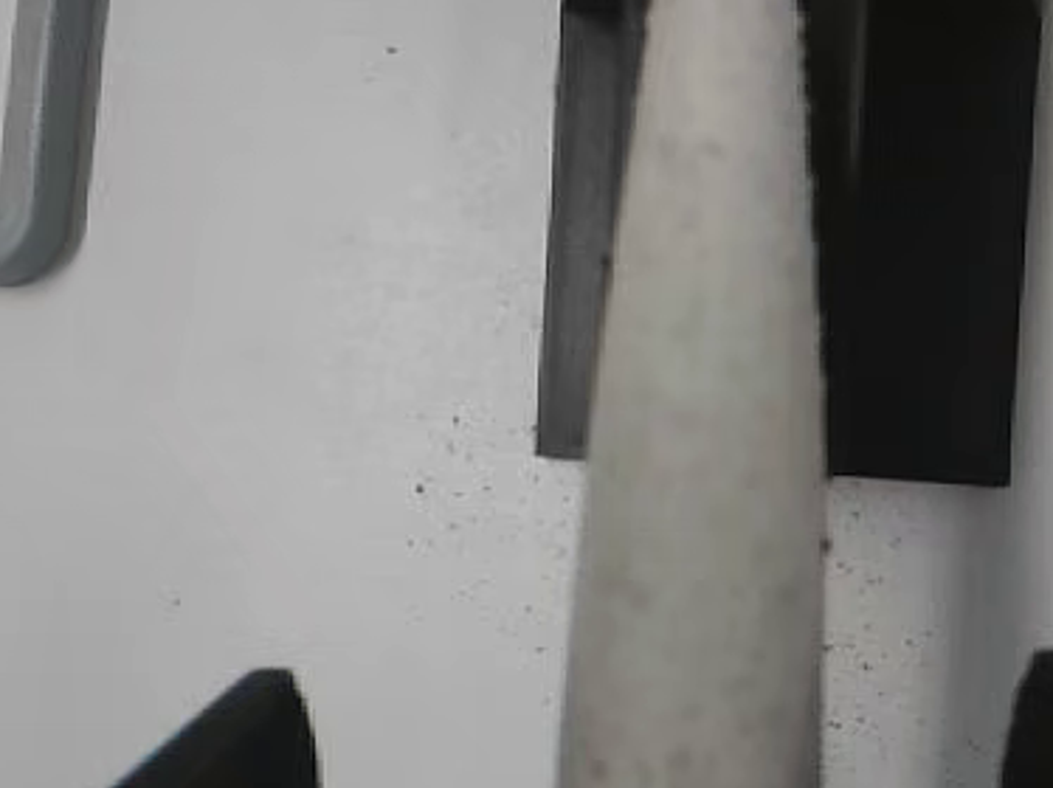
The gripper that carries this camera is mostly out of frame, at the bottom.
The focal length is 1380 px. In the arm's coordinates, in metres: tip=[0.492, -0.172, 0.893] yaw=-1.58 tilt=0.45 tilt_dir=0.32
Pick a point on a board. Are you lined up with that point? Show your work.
Board: at (32, 209)
Spot straight below the gripper: (667, 772)
Gap right in the image ~ -0.123 m
Gap up in the image ~ 0.072 m
Image right, in the arm's axes = (cos(yaw), sin(yaw)) = (cos(-1.58), sin(-1.58)) = (-0.009, -1.000)
Image up, in the arm's axes = (-sin(yaw), cos(yaw)) = (1.000, -0.009)
Move = gap right * image right + gap up * image up = -0.123 * (-0.009, -1.000) + 0.072 * (1.000, -0.009) = (0.073, 0.122) m
Target = tip + move = (0.492, -0.172) + (0.073, 0.122) = (0.565, -0.050) m
Distance to move = sqrt(0.073**2 + 0.122**2) = 0.142 m
Lined up (within 0.02 m)? 0.142 >= 0.02, so no
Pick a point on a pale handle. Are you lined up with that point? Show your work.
Pale handle: at (691, 592)
Spot straight below the gripper: (667, 772)
Gap right in the image ~ 0.007 m
Gap up in the image ~ 0.019 m
Image right, in the arm's axes = (cos(yaw), sin(yaw)) = (cos(-1.58), sin(-1.58)) = (-0.009, -1.000)
Image up, in the arm's axes = (-sin(yaw), cos(yaw)) = (1.000, -0.009)
Move = gap right * image right + gap up * image up = 0.007 * (-0.009, -1.000) + 0.019 * (1.000, -0.009) = (0.019, -0.007) m
Target = tip + move = (0.492, -0.172) + (0.019, -0.007) = (0.511, -0.179) m
Distance to move = sqrt(0.019**2 + (-0.007)**2) = 0.02025 m
Lined up (within 0.02 m)? 0.02025 >= 0.02, so no
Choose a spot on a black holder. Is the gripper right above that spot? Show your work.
Black holder: at (916, 173)
Spot straight below the gripper: (667, 772)
Gap right in the image ~ 0.026 m
Gap up in the image ~ 0.074 m
Image right, in the arm's axes = (cos(yaw), sin(yaw)) = (cos(-1.58), sin(-1.58)) = (-0.009, -1.000)
Image up, in the arm's axes = (-sin(yaw), cos(yaw)) = (1.000, -0.009)
Move = gap right * image right + gap up * image up = 0.026 * (-0.009, -1.000) + 0.074 * (1.000, -0.009) = (0.074, -0.027) m
Target = tip + move = (0.492, -0.172) + (0.074, -0.027) = (0.566, -0.199) m
Distance to move = sqrt(0.074**2 + (-0.027)**2) = 0.079 m
Lined up (within 0.02 m)? 0.079 >= 0.02, so no
